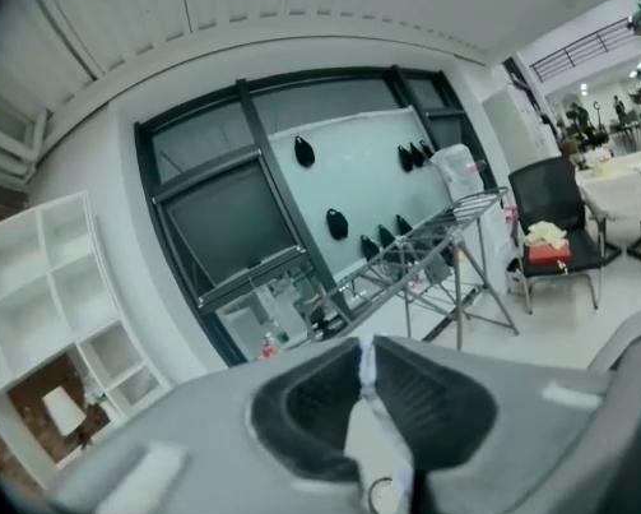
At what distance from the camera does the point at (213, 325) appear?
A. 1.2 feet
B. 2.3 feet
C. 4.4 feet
C
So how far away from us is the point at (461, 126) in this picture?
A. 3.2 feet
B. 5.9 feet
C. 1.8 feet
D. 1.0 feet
B
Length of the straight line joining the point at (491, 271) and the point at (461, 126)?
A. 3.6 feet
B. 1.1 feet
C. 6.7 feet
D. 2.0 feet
C
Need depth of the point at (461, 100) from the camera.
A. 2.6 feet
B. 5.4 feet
B
